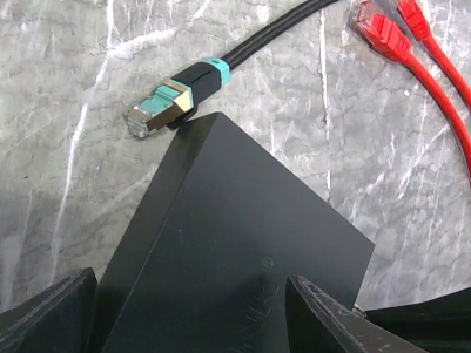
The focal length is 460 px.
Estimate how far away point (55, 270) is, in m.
0.150
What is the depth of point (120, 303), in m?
0.137
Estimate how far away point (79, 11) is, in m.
0.153
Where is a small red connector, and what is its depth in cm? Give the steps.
Location: (382, 33)
Edge pixels: (371, 45), (392, 22)
Apparent size = √((392 - 371)² + (45 - 22)²) = 31 px
Real size ≈ 1.5 cm
Depth = focal length × real size / apparent size = 460 × 1.5 / 31 = 22.3 cm
